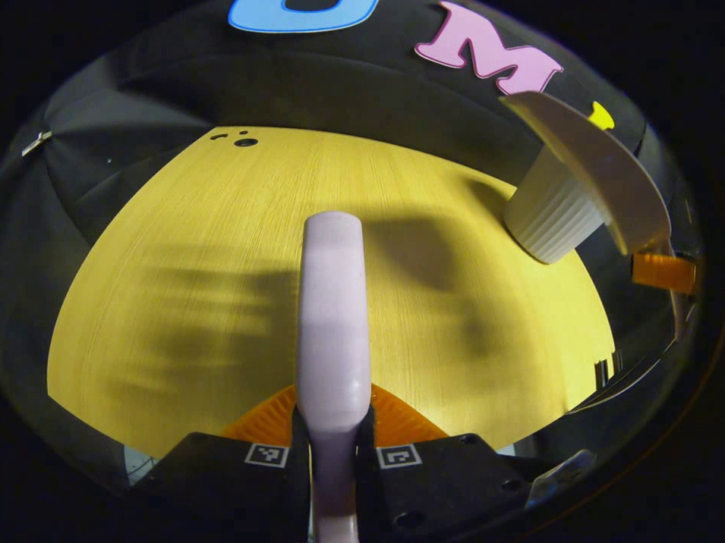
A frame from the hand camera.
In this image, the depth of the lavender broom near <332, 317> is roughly 11.9 cm.
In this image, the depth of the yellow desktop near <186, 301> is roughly 20.7 cm.
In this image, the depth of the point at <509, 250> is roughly 40.6 cm.
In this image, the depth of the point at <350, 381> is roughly 10.5 cm.
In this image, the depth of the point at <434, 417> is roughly 20.2 cm.
